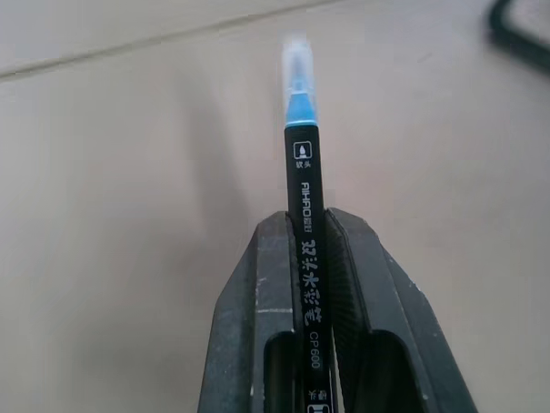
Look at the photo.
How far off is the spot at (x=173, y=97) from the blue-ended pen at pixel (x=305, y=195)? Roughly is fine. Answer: 0.08 m
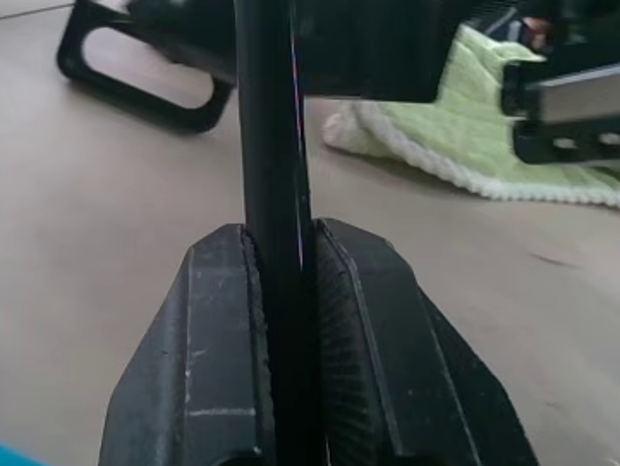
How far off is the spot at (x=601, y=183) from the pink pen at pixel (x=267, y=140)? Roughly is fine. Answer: 0.37 m
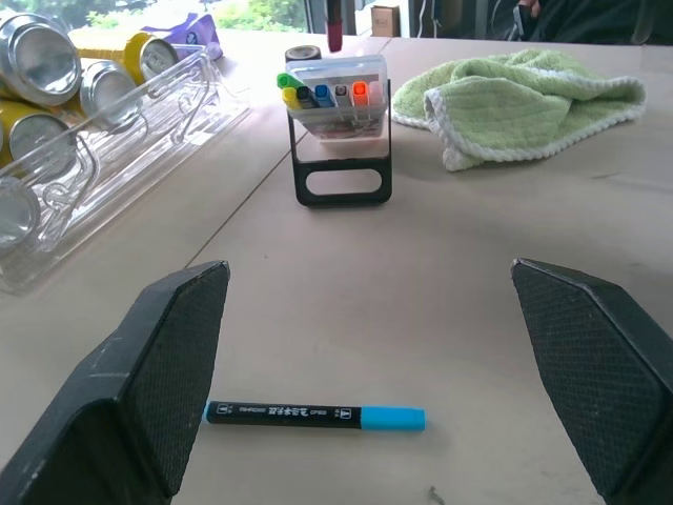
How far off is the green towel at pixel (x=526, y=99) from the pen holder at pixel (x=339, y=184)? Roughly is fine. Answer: 0.18 m
